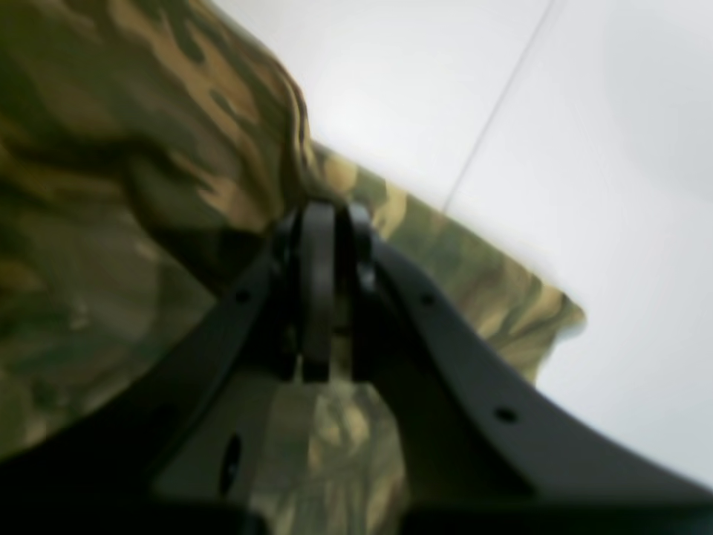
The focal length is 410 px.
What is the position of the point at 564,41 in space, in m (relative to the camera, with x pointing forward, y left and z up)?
(0.188, -0.093, 0.102)

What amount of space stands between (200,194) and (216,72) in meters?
0.045

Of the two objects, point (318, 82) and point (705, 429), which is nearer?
point (318, 82)

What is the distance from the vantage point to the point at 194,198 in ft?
0.481

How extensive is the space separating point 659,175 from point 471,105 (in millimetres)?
106

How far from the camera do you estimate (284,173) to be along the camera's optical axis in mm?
152

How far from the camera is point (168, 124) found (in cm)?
14.2

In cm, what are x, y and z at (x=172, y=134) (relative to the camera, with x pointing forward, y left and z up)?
(14.3, 6.6, 4.8)

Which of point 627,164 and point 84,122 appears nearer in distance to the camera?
point 84,122

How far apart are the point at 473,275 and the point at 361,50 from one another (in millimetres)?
105

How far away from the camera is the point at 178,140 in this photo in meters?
0.143

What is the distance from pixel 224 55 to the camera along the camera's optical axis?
14.5 centimetres

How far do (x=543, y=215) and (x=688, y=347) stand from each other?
0.120 m

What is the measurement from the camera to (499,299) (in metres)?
0.178

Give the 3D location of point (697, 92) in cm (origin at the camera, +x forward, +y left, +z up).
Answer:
(20.8, -16.7, 8.6)

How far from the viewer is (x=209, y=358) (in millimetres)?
66

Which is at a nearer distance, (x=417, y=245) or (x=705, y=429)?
(x=417, y=245)

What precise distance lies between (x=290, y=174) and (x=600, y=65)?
155mm

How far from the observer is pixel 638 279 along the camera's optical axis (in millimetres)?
218

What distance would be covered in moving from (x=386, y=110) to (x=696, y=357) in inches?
8.62

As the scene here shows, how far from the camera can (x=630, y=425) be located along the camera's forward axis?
9.25 inches
